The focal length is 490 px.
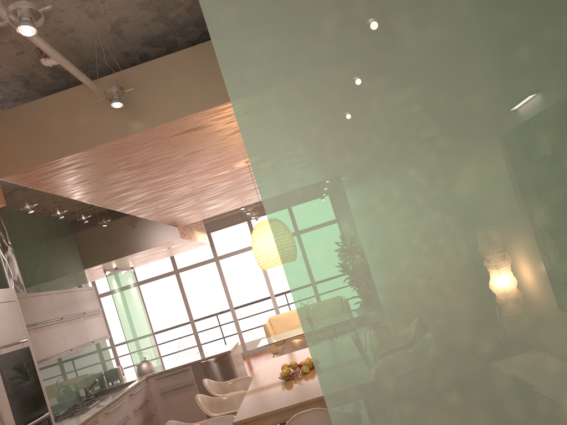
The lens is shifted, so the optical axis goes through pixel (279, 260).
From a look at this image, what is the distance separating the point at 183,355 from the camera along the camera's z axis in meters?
11.8

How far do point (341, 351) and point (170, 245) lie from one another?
625 cm

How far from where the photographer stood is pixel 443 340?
188cm

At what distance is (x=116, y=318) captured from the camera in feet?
38.9

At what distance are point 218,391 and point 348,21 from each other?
4185 mm

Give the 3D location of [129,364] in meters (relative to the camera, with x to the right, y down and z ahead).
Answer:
(-3.65, 2.55, 11.85)

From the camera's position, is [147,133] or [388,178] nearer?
[388,178]

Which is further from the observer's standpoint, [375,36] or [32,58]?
[32,58]

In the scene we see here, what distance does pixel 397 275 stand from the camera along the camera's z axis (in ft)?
6.20

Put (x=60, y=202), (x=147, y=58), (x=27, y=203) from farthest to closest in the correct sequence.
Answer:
(x=60, y=202) → (x=27, y=203) → (x=147, y=58)

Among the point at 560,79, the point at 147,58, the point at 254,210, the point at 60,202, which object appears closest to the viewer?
the point at 560,79

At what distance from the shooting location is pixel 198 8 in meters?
2.99

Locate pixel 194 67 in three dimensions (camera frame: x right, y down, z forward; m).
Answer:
(-0.53, -1.18, 3.00)

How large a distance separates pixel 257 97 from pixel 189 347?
34.2 ft

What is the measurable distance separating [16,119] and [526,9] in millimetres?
2859

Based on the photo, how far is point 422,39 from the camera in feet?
6.20

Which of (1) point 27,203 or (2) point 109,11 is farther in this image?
(1) point 27,203

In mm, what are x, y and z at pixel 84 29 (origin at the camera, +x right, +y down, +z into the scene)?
(-1136, -1344, 2850)

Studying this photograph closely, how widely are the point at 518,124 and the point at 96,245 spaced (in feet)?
21.8

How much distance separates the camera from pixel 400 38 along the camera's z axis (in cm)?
189

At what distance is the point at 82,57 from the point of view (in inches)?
123

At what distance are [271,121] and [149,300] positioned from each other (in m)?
10.5

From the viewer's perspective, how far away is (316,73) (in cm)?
191
